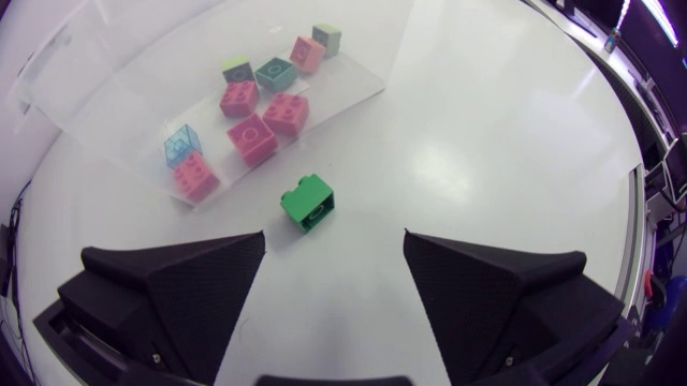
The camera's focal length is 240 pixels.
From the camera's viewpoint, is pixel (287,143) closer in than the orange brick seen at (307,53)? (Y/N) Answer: N
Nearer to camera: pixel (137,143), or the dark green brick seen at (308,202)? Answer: pixel (137,143)
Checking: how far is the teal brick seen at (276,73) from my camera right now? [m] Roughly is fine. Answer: 0.14
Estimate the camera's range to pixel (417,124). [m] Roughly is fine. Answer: 0.22
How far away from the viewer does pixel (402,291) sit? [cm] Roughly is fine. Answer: 15
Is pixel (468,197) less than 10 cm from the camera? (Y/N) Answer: N
